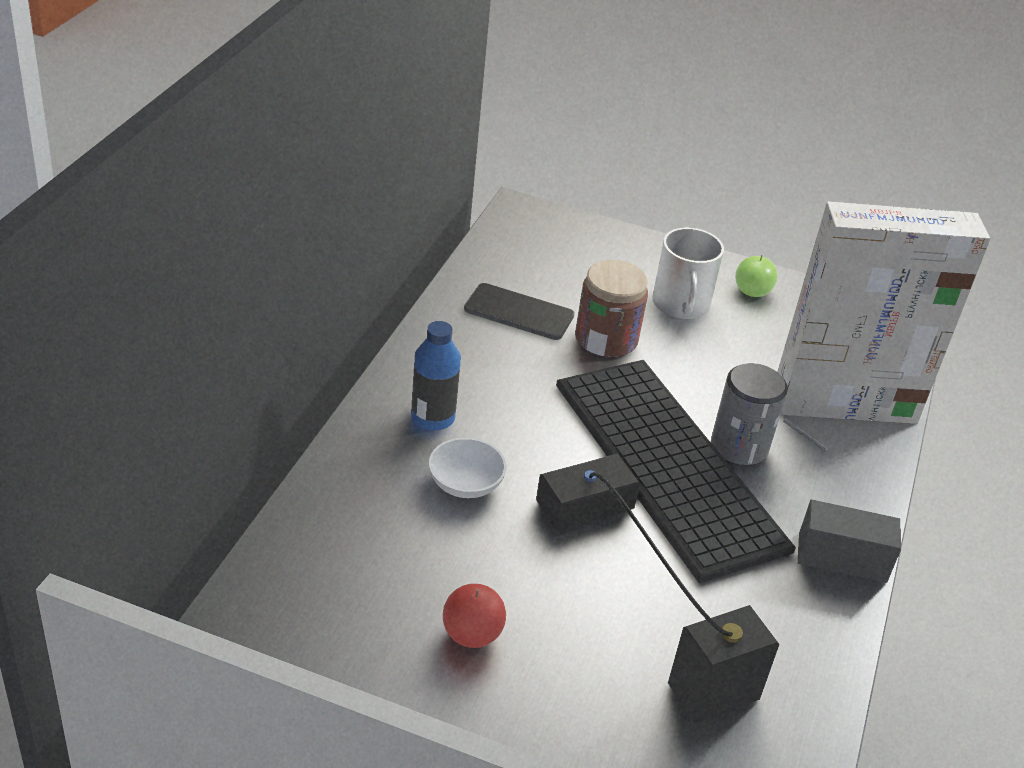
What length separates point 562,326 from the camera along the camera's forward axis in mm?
1832

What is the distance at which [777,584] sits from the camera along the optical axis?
1.521 meters

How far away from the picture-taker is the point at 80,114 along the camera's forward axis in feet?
10.984

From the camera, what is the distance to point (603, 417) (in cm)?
168.4

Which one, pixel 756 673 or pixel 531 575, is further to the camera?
pixel 531 575

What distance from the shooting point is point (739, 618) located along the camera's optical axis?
4.440 feet

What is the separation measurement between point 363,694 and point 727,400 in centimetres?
70.2

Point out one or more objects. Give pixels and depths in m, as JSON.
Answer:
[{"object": "can", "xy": [748, 413], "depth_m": 1.608}, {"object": "mug", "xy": [686, 278], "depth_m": 1.841}]

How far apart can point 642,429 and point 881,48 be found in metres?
2.805

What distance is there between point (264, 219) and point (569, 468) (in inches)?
17.68

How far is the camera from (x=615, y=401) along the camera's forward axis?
5.608 feet

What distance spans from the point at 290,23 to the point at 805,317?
0.716 meters

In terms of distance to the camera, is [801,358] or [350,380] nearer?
[801,358]

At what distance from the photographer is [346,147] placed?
1583 millimetres

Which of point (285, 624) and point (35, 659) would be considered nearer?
point (35, 659)

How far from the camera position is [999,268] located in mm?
3220

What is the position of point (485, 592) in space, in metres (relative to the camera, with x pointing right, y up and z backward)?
(-0.027, -0.215, -1.392)

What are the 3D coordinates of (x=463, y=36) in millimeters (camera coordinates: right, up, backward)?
(-67, 481, -1865)
